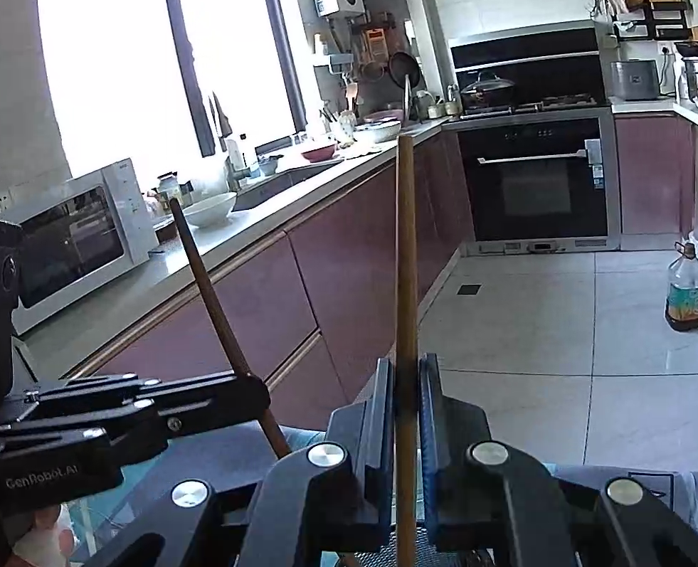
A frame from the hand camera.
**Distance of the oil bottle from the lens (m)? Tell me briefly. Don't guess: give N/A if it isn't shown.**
The camera is 1.30 metres from the oil bottle.

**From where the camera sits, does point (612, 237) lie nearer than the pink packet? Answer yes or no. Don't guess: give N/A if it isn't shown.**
N/A

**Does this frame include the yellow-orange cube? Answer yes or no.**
no

